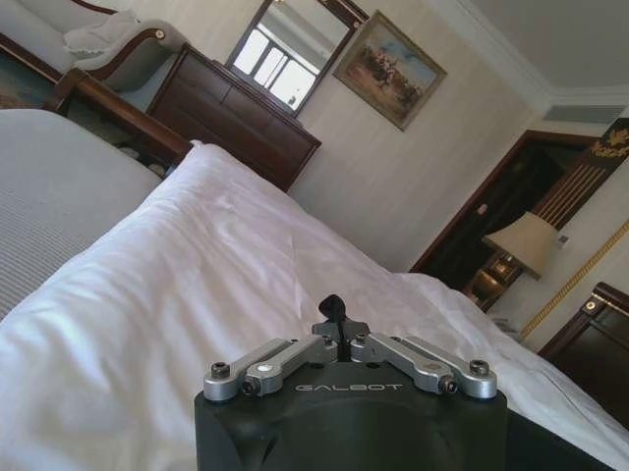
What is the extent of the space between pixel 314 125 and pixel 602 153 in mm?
2152

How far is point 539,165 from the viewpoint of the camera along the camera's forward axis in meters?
3.524

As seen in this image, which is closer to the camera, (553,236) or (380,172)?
(553,236)

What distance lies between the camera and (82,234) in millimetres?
777

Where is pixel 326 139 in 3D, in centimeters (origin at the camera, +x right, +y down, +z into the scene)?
(9.0, -89.0, 341.2)

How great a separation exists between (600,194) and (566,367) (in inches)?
47.43

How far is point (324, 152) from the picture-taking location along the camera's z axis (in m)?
3.444

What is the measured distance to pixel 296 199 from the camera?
355.5 cm

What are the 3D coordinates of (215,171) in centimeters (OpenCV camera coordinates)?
(-30.6, -21.2, 117.6)

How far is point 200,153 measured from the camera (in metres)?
1.315

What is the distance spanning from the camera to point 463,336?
4.501 ft

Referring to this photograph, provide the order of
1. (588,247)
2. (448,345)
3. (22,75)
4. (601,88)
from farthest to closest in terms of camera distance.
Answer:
(601,88), (22,75), (588,247), (448,345)

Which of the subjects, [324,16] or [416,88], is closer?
[324,16]

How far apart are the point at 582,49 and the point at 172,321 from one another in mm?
3443

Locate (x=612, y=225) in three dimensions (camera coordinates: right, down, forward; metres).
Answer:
(1.792, -0.094, 2.325)

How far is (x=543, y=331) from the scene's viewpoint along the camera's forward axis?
2.319 meters

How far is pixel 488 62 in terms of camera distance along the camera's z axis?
3362mm

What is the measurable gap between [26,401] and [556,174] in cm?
407.1

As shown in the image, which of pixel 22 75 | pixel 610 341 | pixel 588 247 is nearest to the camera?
pixel 610 341

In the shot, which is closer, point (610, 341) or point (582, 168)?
point (610, 341)

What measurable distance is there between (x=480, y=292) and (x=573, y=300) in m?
0.528

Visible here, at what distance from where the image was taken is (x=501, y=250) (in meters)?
2.478

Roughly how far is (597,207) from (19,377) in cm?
301.7
